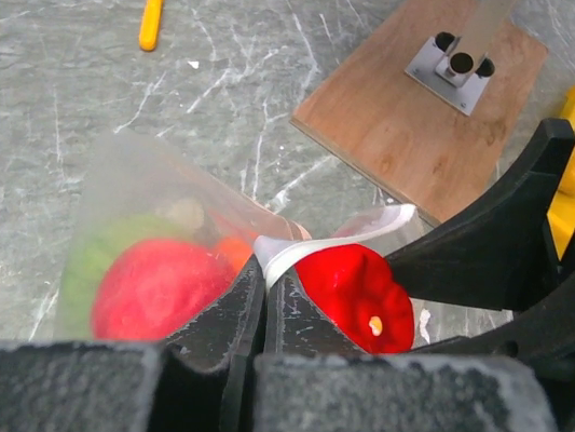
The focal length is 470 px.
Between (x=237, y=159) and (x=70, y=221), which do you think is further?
(x=237, y=159)

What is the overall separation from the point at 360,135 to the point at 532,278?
0.320m

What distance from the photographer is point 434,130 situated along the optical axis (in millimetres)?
549

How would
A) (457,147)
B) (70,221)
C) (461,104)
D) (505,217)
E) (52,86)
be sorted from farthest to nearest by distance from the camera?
(461,104) > (457,147) > (52,86) > (70,221) > (505,217)

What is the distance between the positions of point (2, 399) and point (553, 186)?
0.209 meters

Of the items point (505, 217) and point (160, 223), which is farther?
point (160, 223)

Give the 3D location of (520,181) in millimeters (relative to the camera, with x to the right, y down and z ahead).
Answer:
(99, -14, 195)

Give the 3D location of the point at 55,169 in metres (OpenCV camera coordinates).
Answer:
(-0.201, -0.041, 0.404)

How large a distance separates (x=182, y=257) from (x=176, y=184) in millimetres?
210

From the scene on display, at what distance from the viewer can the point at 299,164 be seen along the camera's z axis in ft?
1.583

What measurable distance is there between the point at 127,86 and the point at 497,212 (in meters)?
0.388

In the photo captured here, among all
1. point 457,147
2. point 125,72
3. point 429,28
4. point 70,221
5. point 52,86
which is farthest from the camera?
point 429,28

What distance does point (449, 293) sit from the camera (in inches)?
9.23

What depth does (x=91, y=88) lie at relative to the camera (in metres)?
0.454

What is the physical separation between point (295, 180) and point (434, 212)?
0.152 meters

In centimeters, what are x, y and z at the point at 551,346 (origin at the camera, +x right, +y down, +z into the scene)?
(7.5, 3.7, 13.0)

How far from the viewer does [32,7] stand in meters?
0.481

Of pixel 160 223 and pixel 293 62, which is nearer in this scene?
pixel 160 223

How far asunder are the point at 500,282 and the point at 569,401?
9.4 centimetres

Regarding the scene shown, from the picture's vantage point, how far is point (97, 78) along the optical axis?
1.516 ft

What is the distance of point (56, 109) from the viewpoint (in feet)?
1.418

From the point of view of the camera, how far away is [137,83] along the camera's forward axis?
473mm

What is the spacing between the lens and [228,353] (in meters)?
0.074
